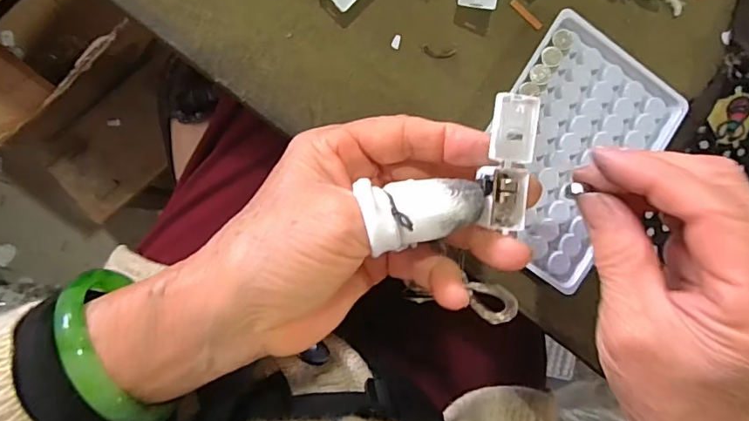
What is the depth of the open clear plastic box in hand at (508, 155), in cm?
20.4
